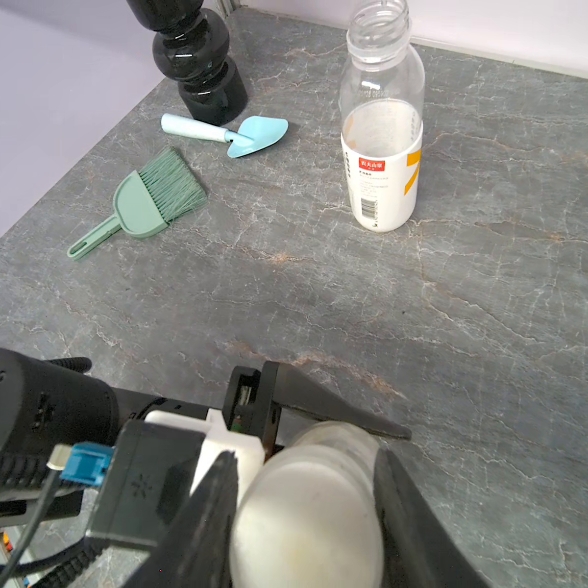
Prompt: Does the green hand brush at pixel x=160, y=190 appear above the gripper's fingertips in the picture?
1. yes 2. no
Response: 1. yes

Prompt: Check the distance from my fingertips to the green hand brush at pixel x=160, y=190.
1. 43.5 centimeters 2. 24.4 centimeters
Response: 1. 43.5 centimeters

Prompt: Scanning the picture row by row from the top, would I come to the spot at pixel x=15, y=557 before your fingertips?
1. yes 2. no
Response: 2. no

